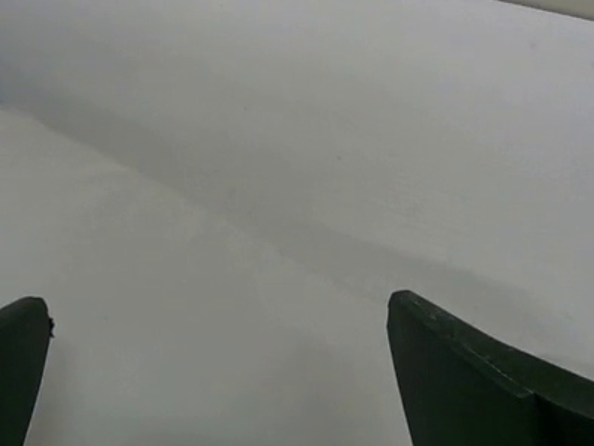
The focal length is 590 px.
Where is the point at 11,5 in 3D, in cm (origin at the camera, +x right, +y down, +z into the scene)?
(-22.5, -17.2, 44.6)

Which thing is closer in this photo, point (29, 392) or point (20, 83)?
point (29, 392)

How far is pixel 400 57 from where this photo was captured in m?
0.439

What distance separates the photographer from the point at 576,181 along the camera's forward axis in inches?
15.96

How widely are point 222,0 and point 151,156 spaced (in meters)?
0.146

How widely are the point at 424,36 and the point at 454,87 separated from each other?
4.9 cm

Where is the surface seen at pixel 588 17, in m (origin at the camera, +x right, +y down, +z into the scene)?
(0.216, -0.153, 0.462)

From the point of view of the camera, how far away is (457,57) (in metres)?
0.442

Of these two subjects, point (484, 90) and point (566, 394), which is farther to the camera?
point (484, 90)

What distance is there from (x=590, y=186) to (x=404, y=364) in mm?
318

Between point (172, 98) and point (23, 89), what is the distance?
112 millimetres

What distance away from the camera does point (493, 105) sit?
426 mm

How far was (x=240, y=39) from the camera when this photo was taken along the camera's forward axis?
44.0 centimetres

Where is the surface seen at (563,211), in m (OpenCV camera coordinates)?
(0.169, -0.007, 0.393)

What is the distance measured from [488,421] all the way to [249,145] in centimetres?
32.2

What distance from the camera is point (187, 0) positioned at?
0.453 meters

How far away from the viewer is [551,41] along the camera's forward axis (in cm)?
45.5

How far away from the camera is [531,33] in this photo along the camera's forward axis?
45.7 centimetres

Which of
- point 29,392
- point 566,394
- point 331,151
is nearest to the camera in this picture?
point 566,394

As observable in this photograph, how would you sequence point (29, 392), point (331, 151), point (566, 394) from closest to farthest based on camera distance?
point (566, 394), point (29, 392), point (331, 151)

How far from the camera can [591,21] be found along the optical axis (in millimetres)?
465

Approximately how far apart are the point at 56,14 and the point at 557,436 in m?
0.469

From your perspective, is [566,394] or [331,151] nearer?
[566,394]
